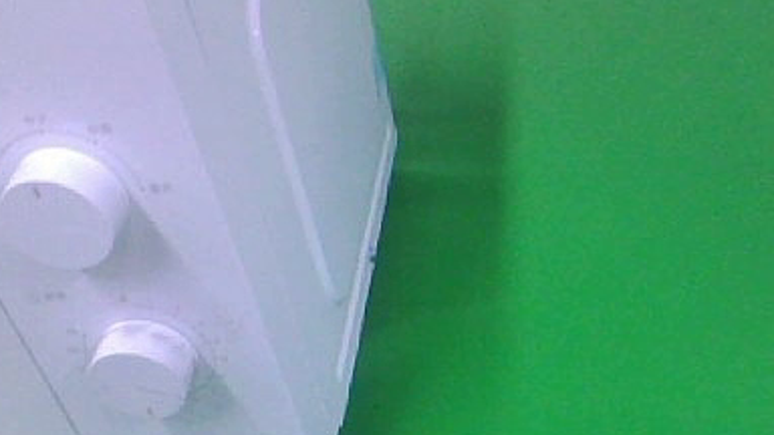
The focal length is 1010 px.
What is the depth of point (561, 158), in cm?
63.2
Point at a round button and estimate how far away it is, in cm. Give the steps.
Position in the image: (63, 206)
Endpoints: (37, 261), (89, 156)
Apparent size = √((89 − 37)² + (261 − 156)²) = 117 px
Real size ≈ 4.0 cm
Depth = focal length × real size ÷ apparent size = 1010 × 4.0 ÷ 117 = 34.5 cm
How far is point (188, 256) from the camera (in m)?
0.353
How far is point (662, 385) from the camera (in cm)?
48.1
